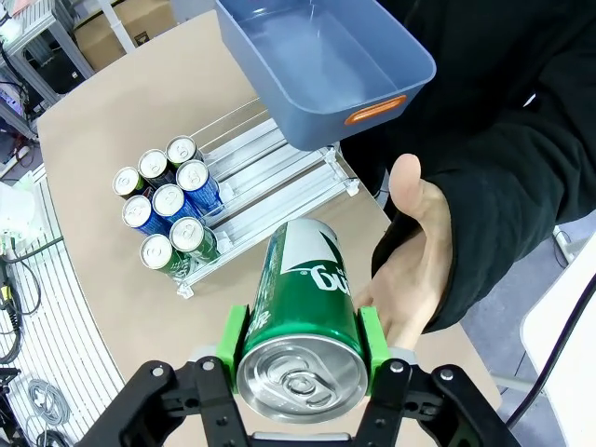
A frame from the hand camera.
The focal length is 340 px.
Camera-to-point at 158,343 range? 22.1 in
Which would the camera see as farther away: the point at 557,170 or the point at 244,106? the point at 244,106
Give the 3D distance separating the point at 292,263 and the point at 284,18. 17.7 in
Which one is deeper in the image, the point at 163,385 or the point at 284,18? the point at 284,18
